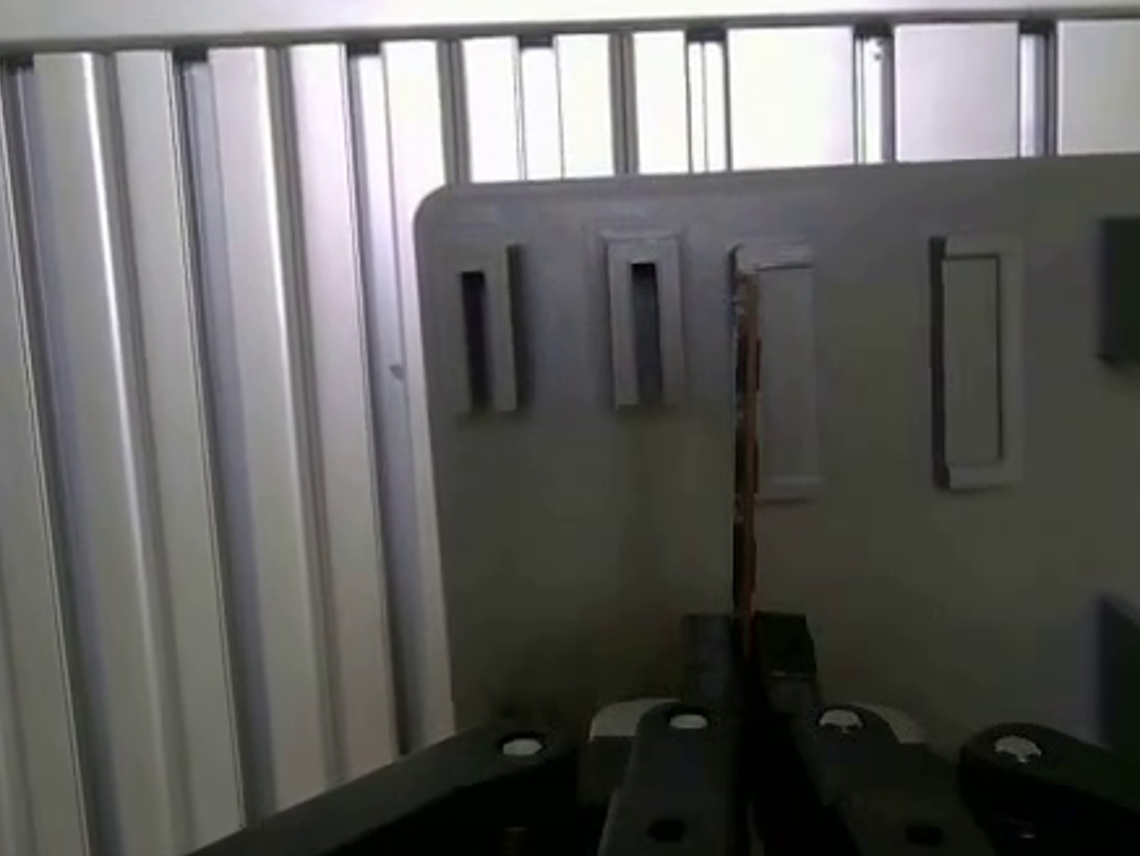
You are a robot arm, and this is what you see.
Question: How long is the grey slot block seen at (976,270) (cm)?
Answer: 5.7 centimetres

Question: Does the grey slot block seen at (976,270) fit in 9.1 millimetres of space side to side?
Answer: No

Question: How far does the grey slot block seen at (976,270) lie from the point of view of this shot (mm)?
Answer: 233 millimetres

